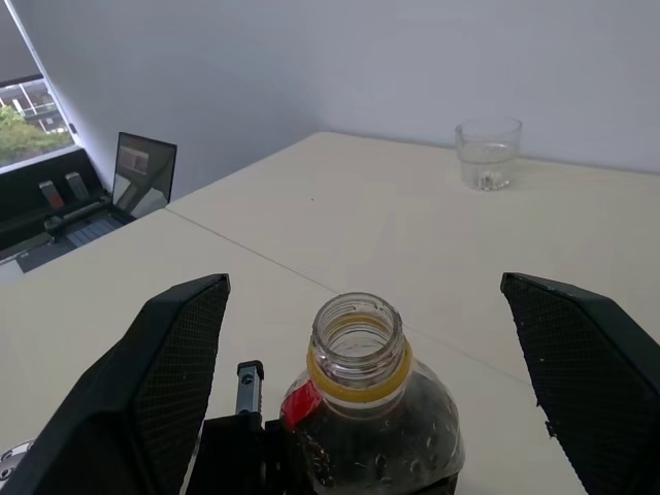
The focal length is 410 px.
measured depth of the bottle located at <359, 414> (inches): 5
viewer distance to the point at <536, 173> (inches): 22
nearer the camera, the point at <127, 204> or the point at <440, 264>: point at <440, 264>
